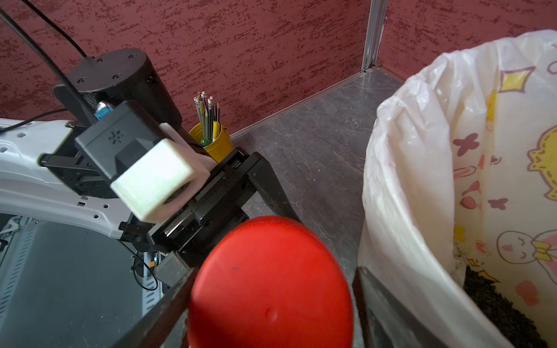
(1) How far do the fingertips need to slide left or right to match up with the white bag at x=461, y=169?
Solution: 20.9 centimeters to the right
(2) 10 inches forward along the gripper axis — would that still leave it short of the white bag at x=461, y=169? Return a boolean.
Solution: false
